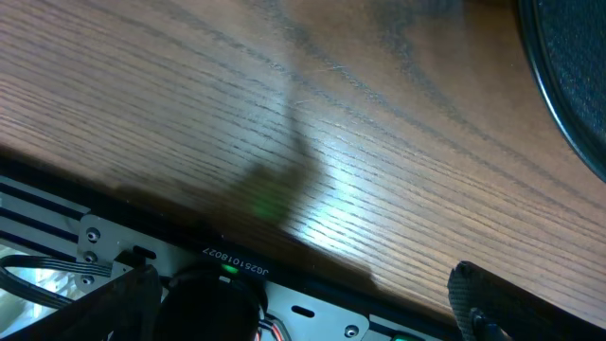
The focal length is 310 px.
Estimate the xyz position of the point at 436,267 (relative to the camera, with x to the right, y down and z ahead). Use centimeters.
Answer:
(9.1, 6.7, 21.3)

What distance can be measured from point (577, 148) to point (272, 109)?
0.166 m

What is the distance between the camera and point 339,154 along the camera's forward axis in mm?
192

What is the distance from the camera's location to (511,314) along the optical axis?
69 millimetres

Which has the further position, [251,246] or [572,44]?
[251,246]

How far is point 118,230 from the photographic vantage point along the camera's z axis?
0.639 ft

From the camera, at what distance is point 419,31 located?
163mm

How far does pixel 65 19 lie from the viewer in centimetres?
17.9

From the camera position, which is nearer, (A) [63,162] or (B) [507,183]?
(B) [507,183]

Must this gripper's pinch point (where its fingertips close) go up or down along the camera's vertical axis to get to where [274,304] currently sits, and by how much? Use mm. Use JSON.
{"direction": "down", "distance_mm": 55}

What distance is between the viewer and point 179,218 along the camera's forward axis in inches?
8.66

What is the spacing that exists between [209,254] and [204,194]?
0.134 feet

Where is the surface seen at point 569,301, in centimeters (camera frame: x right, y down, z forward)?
(18.4, 9.1, 21.2)

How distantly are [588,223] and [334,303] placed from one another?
16.8 centimetres

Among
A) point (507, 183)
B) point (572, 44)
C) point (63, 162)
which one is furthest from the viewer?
point (63, 162)

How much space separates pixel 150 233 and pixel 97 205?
46mm

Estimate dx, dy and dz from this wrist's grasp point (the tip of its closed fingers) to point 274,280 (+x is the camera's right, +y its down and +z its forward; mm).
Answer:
(-19, 38, 104)

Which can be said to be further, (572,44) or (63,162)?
(63,162)

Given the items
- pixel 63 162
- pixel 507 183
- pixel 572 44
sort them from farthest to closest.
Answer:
1. pixel 63 162
2. pixel 507 183
3. pixel 572 44

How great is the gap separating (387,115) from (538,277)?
6.12 inches

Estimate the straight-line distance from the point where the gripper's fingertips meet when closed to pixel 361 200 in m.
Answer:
0.113

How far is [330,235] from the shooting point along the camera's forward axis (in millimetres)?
212

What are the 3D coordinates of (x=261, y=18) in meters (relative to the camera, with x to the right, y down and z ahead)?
(-0.024, -0.084, 0.168)

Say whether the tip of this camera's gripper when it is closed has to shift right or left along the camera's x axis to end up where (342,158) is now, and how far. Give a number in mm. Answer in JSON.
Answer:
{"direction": "right", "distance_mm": 24}

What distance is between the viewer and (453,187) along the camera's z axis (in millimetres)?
191

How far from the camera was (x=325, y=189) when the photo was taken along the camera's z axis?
0.201 meters

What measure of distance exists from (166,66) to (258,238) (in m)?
0.126
